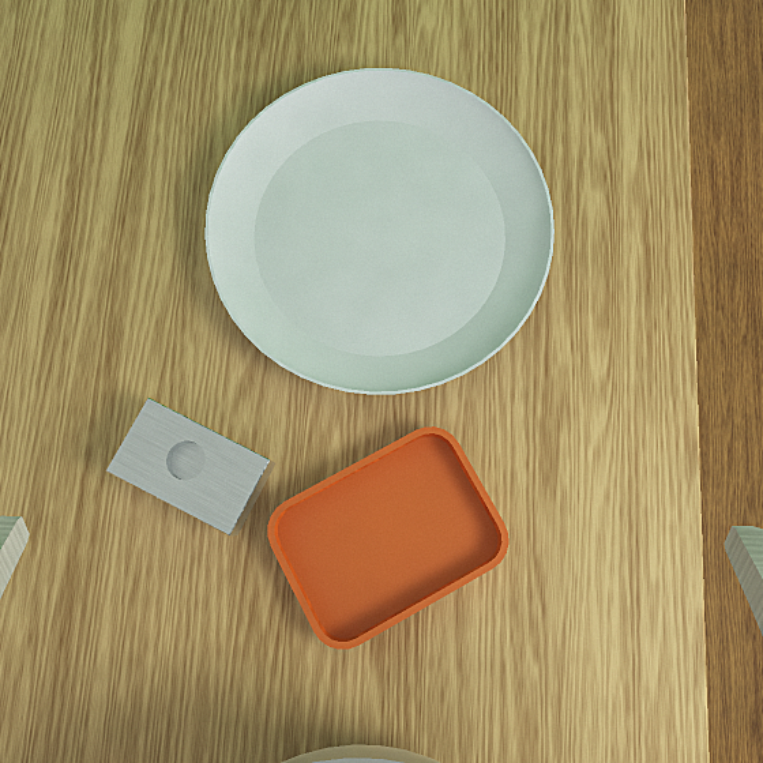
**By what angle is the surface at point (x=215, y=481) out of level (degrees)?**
0°

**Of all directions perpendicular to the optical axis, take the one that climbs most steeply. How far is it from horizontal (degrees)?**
12°

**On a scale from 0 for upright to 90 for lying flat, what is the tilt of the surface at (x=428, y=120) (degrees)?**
66°

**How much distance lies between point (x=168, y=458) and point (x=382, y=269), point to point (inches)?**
6.9 inches

